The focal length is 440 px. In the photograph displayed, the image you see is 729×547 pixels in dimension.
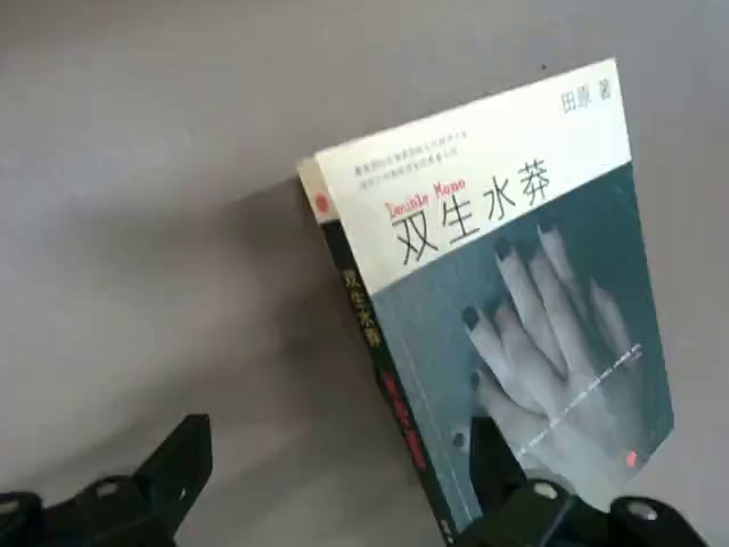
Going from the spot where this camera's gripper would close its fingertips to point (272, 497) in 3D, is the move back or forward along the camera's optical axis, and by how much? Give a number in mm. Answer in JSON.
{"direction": "forward", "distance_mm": 28}

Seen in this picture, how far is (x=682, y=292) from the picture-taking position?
26.4cm

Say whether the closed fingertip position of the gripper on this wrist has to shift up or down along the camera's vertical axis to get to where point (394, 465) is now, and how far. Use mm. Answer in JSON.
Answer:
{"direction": "down", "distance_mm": 35}

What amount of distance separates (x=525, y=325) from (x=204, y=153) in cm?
14.7

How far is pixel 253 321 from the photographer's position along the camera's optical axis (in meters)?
0.173

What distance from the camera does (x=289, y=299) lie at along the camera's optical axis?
178 millimetres

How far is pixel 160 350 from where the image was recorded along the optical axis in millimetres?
162

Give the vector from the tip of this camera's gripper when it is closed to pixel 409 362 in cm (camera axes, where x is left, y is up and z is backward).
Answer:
(-2.4, 2.1, -0.3)

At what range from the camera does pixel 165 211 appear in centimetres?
15.7

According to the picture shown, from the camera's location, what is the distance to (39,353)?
14.8 cm

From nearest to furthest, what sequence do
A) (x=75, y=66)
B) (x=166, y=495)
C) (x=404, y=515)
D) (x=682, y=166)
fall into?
(x=166, y=495)
(x=75, y=66)
(x=404, y=515)
(x=682, y=166)

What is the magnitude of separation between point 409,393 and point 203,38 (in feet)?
0.480

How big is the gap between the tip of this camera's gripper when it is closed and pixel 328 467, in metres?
0.048

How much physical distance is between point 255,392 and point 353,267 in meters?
0.069

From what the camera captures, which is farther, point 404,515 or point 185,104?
point 404,515

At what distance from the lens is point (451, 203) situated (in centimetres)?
16.9

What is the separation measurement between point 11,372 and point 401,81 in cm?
17.9

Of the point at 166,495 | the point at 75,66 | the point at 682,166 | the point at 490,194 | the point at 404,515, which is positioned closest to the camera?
the point at 166,495

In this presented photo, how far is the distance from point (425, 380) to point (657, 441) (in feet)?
0.574

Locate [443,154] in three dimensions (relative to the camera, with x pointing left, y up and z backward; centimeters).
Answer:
(-2.9, 4.7, -16.6)

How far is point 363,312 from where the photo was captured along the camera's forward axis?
15.5 cm

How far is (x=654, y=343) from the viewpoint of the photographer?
0.796ft

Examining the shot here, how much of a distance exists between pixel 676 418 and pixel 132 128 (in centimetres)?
33.2

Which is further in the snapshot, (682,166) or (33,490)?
(682,166)

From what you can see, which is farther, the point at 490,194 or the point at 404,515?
the point at 404,515

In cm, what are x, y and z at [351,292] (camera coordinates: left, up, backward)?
(0.5, -0.4, -15.5)

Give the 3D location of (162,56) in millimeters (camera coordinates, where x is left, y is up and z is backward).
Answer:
(71, 77, -151)
